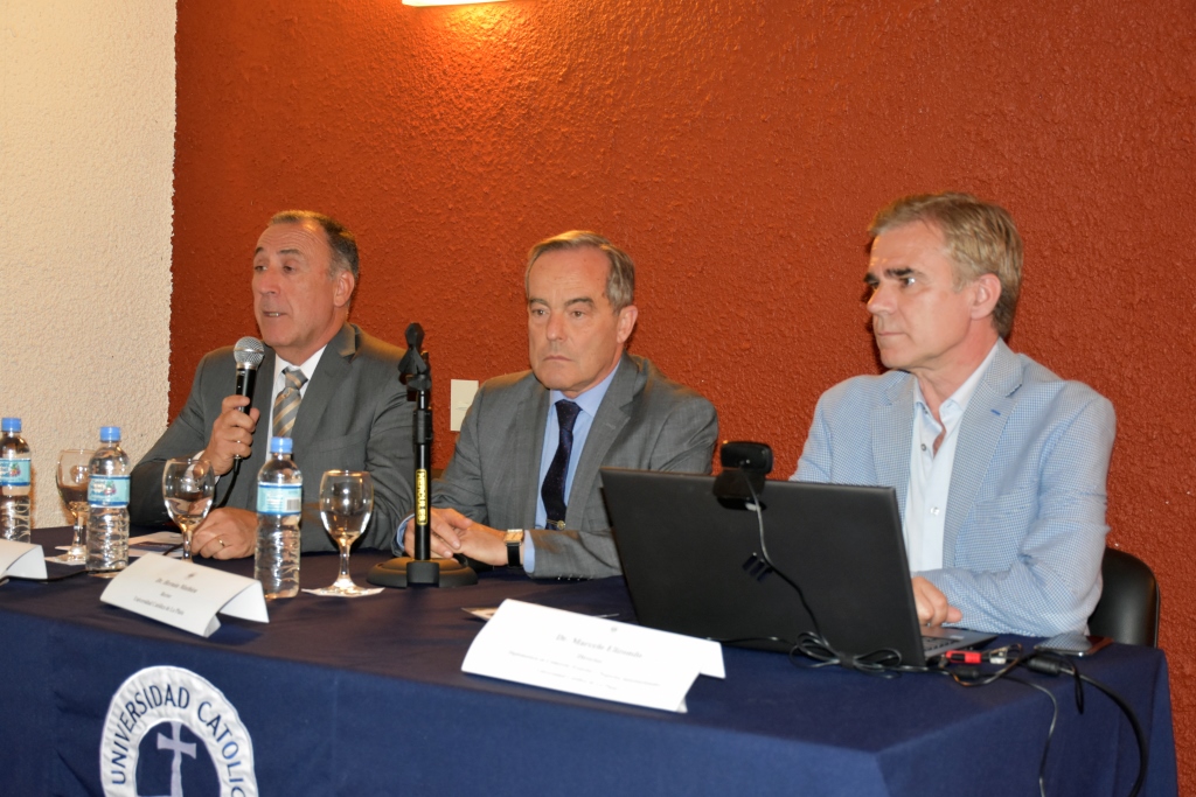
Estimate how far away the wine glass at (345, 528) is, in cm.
239.3
